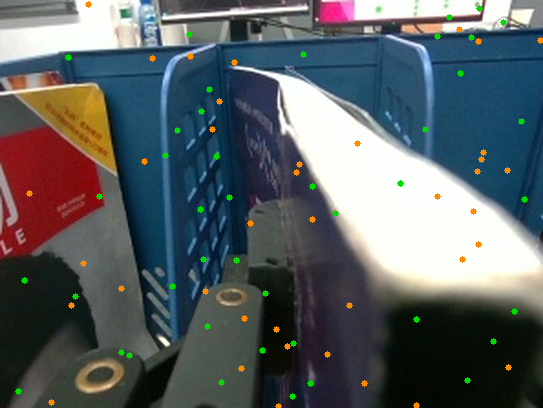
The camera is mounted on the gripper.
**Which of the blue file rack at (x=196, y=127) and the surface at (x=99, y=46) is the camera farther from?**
the surface at (x=99, y=46)

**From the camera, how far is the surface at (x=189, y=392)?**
about 5.5 centimeters

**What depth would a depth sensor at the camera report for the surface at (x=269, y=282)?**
about 8.8 centimeters

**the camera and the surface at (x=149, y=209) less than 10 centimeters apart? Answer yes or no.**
no

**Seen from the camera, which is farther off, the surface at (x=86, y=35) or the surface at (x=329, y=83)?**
the surface at (x=86, y=35)

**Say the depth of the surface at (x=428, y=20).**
about 146.8 centimeters

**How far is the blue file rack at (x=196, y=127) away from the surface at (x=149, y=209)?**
about 9.0 centimeters

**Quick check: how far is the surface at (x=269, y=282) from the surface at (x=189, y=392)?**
about 3.6 centimeters

